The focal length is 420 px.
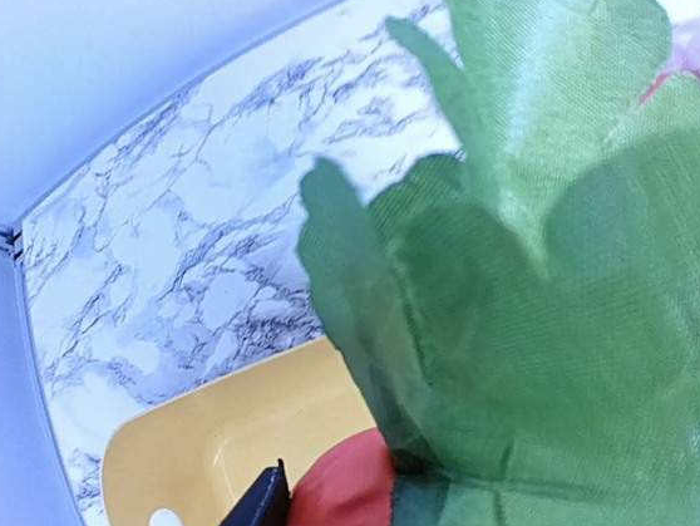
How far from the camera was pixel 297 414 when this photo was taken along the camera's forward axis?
30.5 centimetres

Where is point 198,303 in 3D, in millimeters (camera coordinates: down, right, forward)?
(35, -131, 352)

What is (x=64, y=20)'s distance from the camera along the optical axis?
0.984ft

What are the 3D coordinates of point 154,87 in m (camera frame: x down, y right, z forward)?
(-0.202, -0.227, 0.427)

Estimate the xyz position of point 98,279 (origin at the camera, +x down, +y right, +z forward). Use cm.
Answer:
(1.7, -26.2, 38.9)

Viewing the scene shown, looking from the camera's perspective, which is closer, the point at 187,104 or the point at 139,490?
the point at 139,490

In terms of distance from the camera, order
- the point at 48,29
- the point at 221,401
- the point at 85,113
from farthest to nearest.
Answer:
the point at 85,113, the point at 48,29, the point at 221,401

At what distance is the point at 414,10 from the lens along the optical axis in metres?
0.38

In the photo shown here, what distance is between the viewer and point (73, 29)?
1.029ft

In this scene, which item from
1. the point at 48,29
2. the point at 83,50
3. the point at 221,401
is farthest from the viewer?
the point at 83,50

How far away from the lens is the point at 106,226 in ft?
1.32

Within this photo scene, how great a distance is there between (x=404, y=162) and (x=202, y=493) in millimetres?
309

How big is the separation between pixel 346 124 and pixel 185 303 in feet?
0.69

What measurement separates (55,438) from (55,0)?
446 millimetres

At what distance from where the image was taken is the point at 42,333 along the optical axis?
396 mm

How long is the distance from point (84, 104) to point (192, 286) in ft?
0.86

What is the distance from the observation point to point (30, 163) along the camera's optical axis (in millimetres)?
421

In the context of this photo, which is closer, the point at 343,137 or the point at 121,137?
the point at 343,137

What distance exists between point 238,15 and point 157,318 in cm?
32.3

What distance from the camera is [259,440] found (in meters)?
0.30

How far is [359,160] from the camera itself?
0.35 m

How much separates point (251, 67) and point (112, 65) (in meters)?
0.16

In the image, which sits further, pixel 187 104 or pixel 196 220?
pixel 187 104
